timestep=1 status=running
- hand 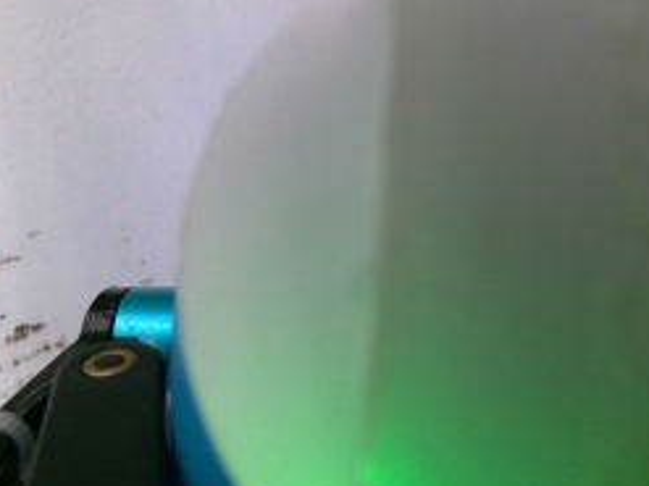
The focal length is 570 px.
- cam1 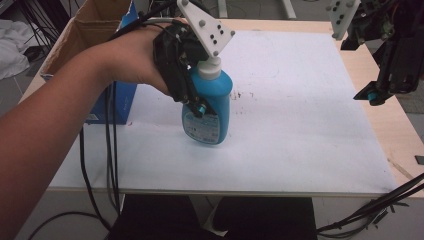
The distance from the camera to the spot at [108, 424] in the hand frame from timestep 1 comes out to 7 centimeters.
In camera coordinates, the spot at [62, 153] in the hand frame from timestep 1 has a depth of 27 centimeters.
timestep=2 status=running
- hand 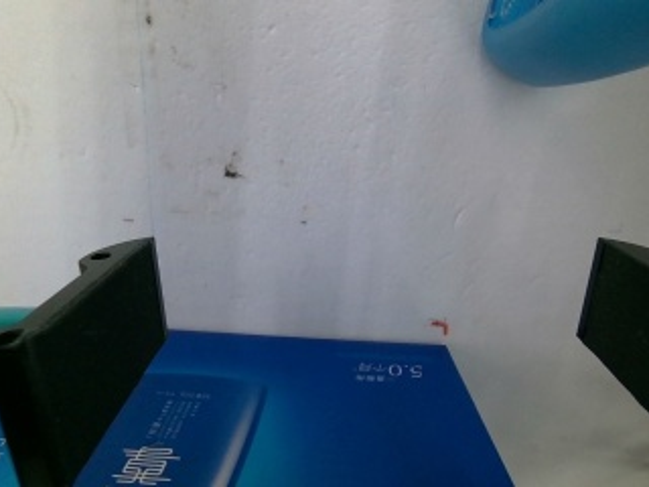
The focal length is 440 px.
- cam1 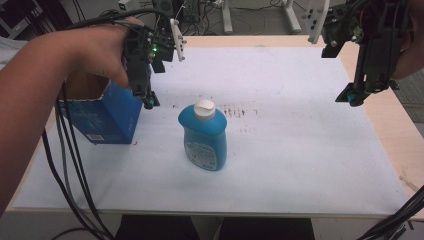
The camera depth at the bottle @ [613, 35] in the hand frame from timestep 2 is 12 centimeters.
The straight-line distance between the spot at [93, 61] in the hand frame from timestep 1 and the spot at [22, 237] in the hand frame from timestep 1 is 9 centimeters.
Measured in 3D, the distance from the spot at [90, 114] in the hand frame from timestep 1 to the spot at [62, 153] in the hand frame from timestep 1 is 2 centimeters.
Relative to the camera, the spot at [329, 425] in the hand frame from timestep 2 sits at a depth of 17 centimeters.
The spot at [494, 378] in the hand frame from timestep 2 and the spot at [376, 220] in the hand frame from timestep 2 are 12 centimeters apart.
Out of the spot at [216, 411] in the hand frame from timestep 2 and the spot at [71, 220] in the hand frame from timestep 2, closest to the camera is the spot at [216, 411] in the hand frame from timestep 2.
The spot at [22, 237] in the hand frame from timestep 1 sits 26 centimeters from the camera.
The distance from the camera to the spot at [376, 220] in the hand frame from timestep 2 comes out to 22 centimeters.
